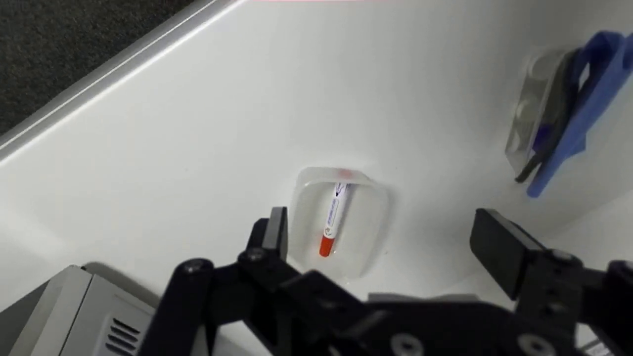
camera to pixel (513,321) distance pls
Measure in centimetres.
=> 8.8 cm
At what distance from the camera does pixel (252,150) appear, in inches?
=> 15.5 in
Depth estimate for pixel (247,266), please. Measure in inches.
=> 4.4 in
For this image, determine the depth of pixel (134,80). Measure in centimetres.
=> 32.9 cm
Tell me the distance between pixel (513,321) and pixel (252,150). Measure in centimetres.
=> 33.4 cm
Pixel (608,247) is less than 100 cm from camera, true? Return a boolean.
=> true
